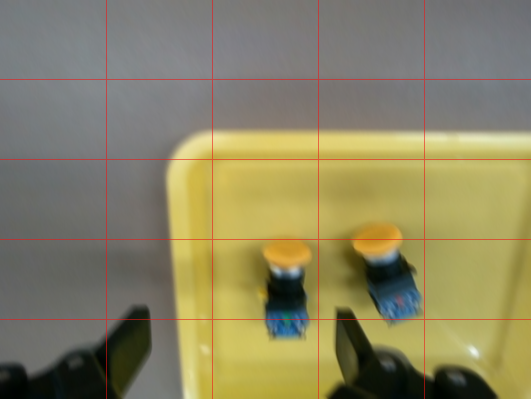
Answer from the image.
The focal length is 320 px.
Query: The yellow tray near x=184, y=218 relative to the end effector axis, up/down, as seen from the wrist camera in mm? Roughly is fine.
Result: up by 38 mm
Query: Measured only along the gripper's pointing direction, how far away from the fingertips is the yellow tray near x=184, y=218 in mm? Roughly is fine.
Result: 82 mm
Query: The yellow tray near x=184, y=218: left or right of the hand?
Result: left
